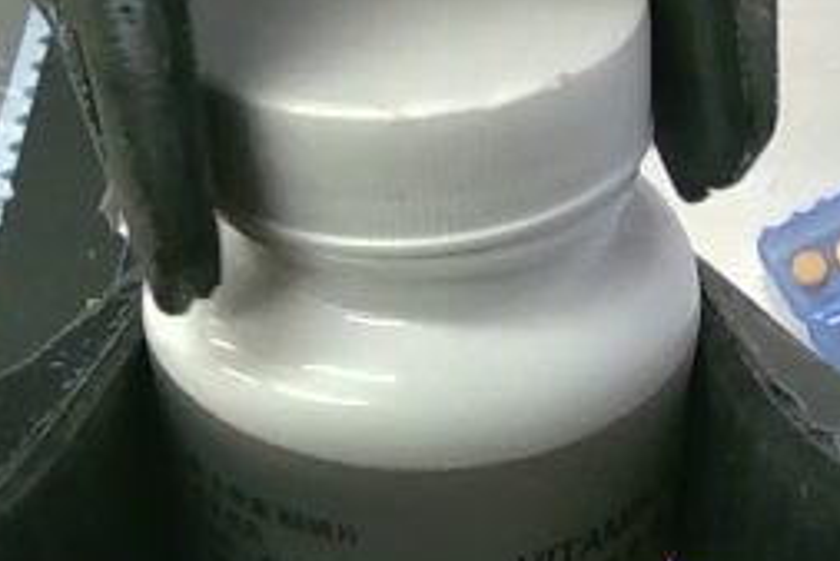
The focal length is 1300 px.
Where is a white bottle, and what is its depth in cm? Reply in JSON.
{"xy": [423, 393], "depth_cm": 9.6}
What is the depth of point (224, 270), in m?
0.102
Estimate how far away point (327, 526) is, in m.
0.100
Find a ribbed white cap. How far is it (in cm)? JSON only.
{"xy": [423, 78], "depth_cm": 9.1}
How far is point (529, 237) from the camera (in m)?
0.093
